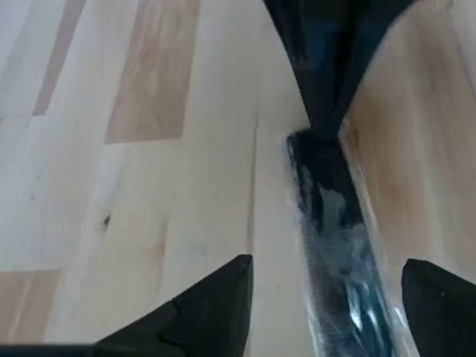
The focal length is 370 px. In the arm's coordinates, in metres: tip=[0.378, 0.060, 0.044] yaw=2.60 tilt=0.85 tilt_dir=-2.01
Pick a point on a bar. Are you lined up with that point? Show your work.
Bar: at (340, 274)
Going straight down, the gripper lands at: (331, 310)
Gap right in the picture ~ 0.004 m
Gap up in the picture ~ 0.016 m
Picture right, in the arm's axes = (cos(yaw), sin(yaw)) = (cos(2.60), sin(2.60)) = (-0.857, 0.516)
Picture up, in the arm's axes = (-sin(yaw), cos(yaw)) = (-0.516, -0.857)
Move = gap right * picture right + gap up * picture up = 0.004 * (-0.857, 0.516) + 0.016 * (-0.516, -0.857) = (-0.012, -0.012) m
Goal = tip + move = (0.378, 0.060) + (-0.012, -0.012) = (0.366, 0.048) m
Distance to move = sqrt((-0.012)**2 + (-0.012)**2) = 0.017 m
Lined up (within 0.02 m)? 0.017 < 0.02, so yes
